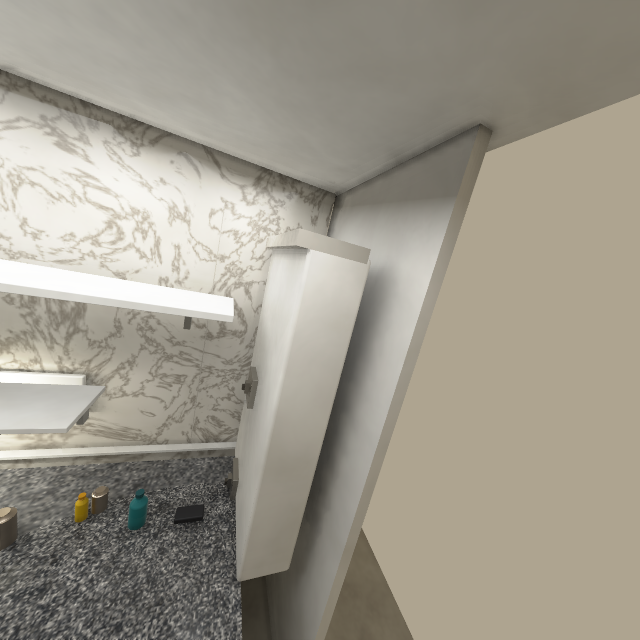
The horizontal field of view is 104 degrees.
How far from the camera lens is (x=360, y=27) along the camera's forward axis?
48.3 centimetres

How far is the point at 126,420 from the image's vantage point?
1485mm

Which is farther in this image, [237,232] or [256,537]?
[237,232]

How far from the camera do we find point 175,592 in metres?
0.95

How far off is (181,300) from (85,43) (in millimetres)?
792

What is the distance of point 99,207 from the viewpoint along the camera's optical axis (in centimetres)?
118.7

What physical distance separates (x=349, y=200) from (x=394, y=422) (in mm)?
1154

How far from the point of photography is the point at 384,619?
171.1 centimetres

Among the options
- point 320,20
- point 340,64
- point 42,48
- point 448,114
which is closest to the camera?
point 320,20

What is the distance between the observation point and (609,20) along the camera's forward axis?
0.38 meters

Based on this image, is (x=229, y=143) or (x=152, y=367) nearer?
(x=229, y=143)

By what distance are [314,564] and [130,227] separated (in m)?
1.87

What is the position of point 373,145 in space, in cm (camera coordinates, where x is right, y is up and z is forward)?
(19.4, 63.2, 88.8)

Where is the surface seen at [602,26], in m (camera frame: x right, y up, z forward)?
(0.451, 0.469, 0.391)

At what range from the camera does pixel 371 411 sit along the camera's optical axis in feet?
3.00

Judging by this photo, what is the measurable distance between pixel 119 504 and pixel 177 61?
1.82m

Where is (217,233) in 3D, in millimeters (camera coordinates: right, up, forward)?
(-576, 486, 1379)

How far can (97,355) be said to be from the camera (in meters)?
1.35

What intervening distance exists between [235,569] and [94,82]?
2030 mm

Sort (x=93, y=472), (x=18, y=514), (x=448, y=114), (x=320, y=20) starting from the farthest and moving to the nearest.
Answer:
(x=93, y=472) > (x=18, y=514) > (x=448, y=114) > (x=320, y=20)

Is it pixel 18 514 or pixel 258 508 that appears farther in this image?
pixel 18 514

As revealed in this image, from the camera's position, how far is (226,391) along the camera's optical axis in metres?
1.64

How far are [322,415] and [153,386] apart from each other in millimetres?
1158
